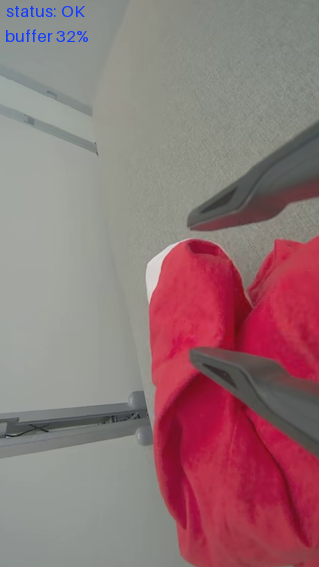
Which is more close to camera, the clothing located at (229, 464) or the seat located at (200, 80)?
the clothing
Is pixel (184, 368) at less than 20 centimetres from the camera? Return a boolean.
true
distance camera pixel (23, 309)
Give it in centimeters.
66.5 centimetres
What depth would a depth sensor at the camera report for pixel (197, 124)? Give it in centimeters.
33.0 centimetres
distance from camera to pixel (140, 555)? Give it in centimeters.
48.4 centimetres
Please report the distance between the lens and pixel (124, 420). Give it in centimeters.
63.6 centimetres
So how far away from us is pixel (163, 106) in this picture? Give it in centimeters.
40.6 centimetres
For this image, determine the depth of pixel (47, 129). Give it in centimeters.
112.5 centimetres
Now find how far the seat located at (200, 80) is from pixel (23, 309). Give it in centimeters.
56.7 centimetres
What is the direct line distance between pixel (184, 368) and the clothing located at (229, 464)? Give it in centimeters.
3.9 centimetres
